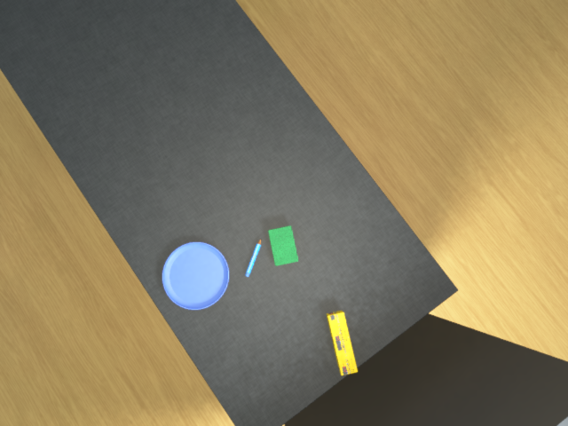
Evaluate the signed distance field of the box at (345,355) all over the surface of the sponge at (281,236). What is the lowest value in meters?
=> 0.15 m
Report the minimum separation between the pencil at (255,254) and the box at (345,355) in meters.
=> 0.22 m
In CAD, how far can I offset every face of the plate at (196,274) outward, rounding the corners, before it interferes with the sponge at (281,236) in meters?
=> 0.12 m
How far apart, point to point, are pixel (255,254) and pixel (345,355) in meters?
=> 0.33 m
